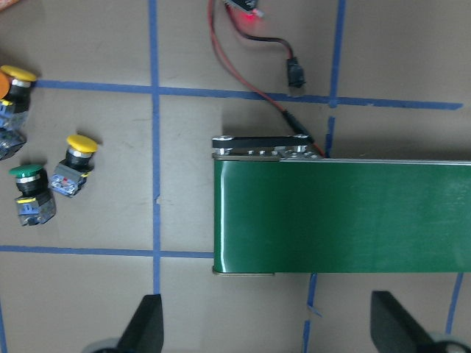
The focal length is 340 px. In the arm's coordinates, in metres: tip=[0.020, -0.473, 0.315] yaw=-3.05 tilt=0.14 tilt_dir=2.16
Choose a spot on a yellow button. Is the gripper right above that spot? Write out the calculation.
Yellow button: pixel (79, 143)
Going straight down, the gripper lands at: (235, 176)
Gap right in the picture ≈ -0.198 m
Gap up in the picture ≈ 0.040 m
Picture right, in the arm's axes = (cos(yaw), sin(yaw)) = (cos(-3.05), sin(-3.05)) = (-0.996, -0.091)
Picture up, in the arm's axes = (-sin(yaw), cos(yaw)) = (0.091, -0.996)
Move = gap right * picture right + gap up * picture up = -0.198 * (-0.996, -0.091) + 0.040 * (0.091, -0.996) = (0.201, -0.022) m
Target = tip + move = (0.020, -0.473) + (0.201, -0.022) = (0.221, -0.495) m
Length of the move = sqrt(0.201^2 + (-0.022)^2) = 0.202 m
Lined up (within 0.02 m)? 0.202 >= 0.02, so no
